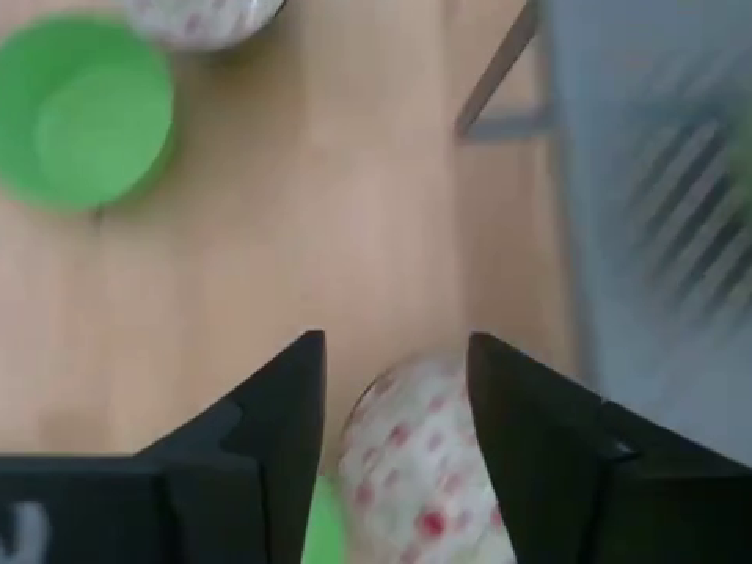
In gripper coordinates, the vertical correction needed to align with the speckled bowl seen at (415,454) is 6.3 inches down.
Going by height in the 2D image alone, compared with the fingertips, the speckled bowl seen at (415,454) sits lower.
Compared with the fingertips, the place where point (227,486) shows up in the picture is lower.
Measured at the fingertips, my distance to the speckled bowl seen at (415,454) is 9.2 inches.
